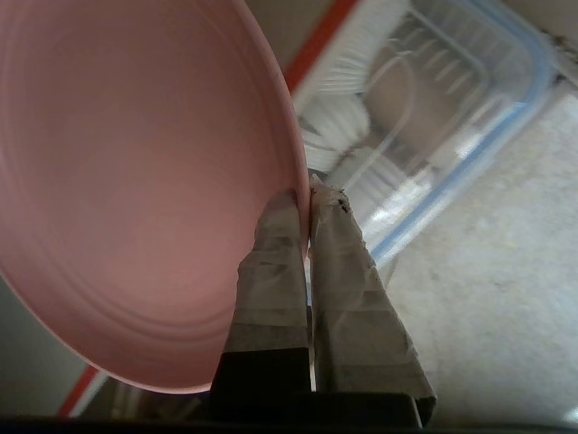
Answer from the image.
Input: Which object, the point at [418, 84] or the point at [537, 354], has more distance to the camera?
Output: point at [537, 354]
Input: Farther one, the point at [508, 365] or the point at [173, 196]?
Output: point at [508, 365]
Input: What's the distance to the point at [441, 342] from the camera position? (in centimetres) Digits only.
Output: 66.0
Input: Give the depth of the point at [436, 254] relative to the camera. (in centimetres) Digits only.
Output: 64.1
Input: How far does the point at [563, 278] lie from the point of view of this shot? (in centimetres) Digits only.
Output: 56.7
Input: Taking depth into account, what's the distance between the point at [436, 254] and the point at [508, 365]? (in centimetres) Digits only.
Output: 20.5
